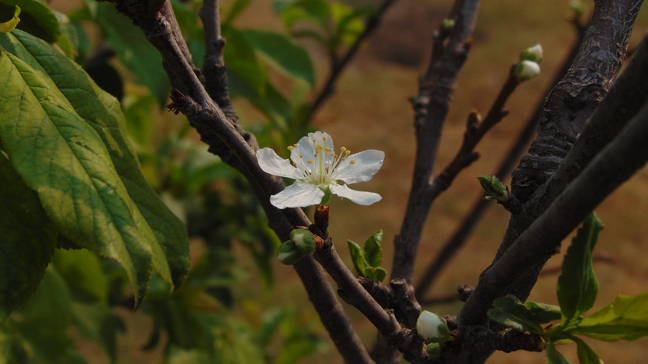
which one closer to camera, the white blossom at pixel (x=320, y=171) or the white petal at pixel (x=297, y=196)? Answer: The white petal.
